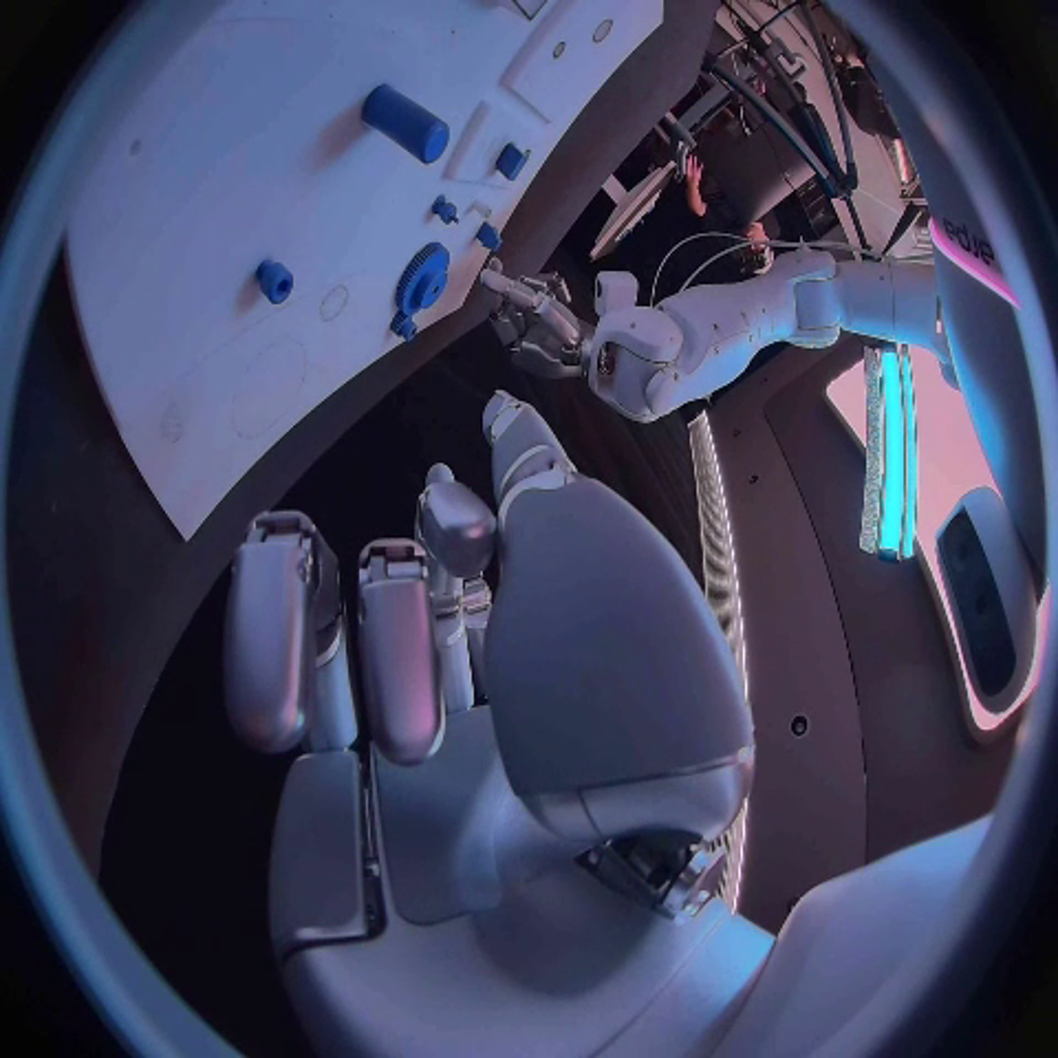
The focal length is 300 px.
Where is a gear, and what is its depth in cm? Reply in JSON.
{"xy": [422, 278], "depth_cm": 21.2}
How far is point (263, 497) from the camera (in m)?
0.215
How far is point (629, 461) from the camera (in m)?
1.418
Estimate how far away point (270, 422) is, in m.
0.162
